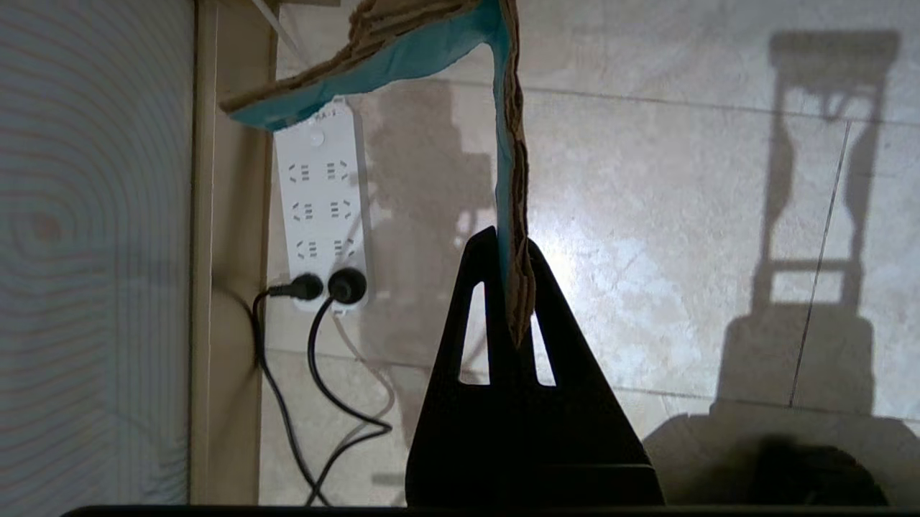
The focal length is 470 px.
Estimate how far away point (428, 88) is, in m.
0.51
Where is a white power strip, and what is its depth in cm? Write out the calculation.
Pixel: (320, 174)
Opposite edges: (283, 212), (364, 203)
Apparent size = √((364 - 283)² + (212 - 203)²) = 81 px
Actual size ≈ 8.8 cm
Depth = focal length · actual size / apparent size = 470 · 8.8 / 81 = 51.1 cm
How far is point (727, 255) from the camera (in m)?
0.52
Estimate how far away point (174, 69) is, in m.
0.38
